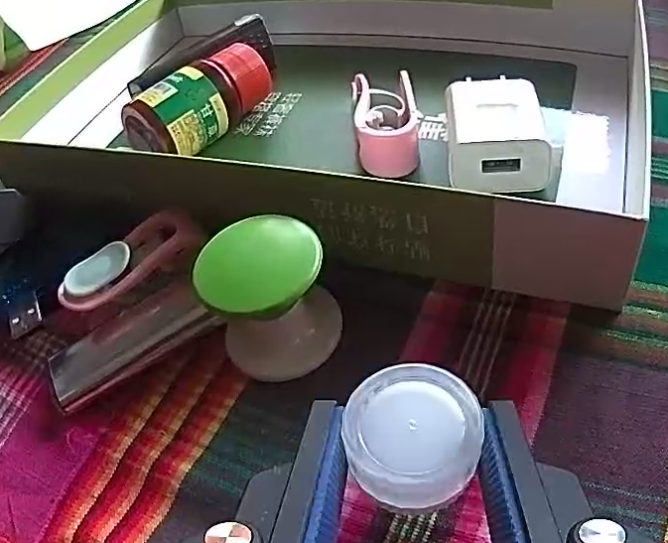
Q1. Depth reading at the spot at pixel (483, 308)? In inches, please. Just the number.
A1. 6.5

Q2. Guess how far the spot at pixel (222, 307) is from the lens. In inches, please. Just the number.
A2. 5.7

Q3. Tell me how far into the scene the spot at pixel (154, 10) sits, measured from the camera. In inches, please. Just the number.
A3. 11.7

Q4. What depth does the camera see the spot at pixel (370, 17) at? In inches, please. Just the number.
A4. 10.8

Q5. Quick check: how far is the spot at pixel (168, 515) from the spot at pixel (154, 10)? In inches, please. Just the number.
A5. 10.3

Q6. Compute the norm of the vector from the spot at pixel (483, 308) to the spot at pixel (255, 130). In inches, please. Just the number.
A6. 5.0

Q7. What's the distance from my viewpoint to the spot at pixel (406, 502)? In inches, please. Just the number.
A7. 4.3

